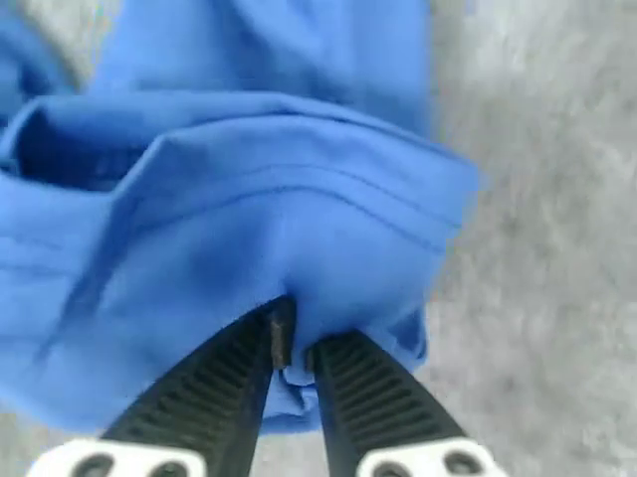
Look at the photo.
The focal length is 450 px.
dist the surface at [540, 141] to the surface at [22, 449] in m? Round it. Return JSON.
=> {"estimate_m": 0.24}
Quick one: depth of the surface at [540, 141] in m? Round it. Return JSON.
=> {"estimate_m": 0.15}
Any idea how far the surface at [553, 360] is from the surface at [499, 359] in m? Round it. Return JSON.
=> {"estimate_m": 0.02}
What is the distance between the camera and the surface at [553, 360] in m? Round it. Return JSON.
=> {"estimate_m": 0.18}
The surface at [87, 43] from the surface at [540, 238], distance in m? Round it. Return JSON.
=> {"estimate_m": 0.17}
